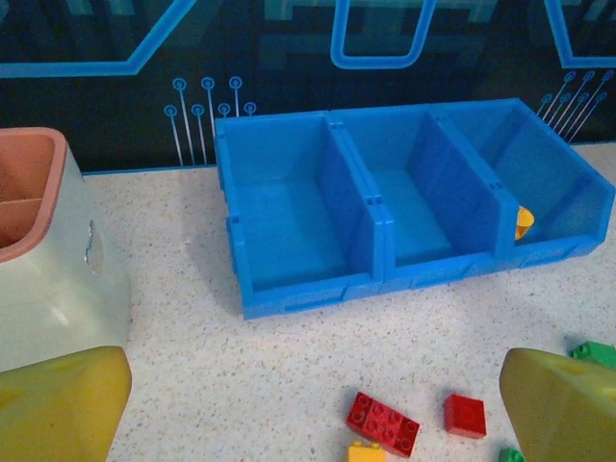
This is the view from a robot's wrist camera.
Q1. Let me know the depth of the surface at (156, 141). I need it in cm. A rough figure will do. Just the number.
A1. 55

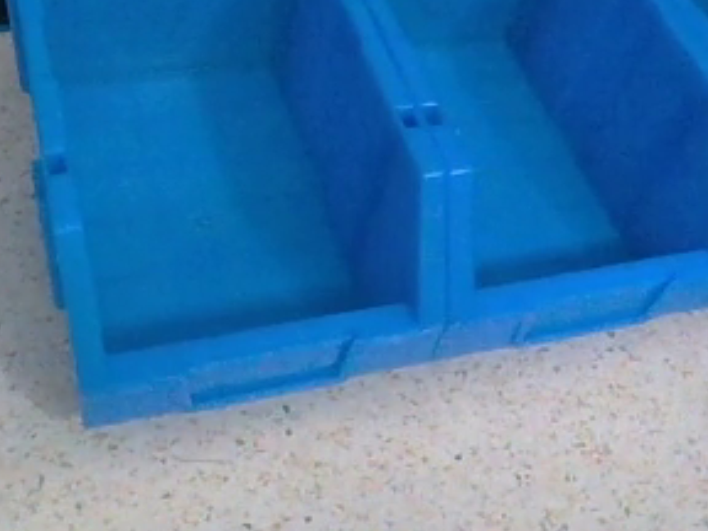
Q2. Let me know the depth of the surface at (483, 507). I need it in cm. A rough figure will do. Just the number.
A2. 42

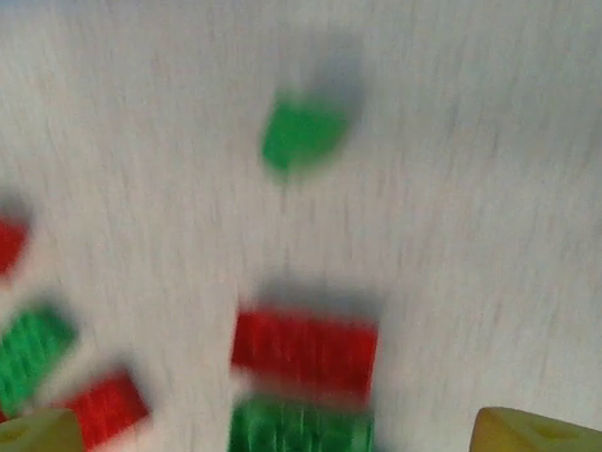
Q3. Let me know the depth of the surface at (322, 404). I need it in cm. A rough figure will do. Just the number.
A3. 23

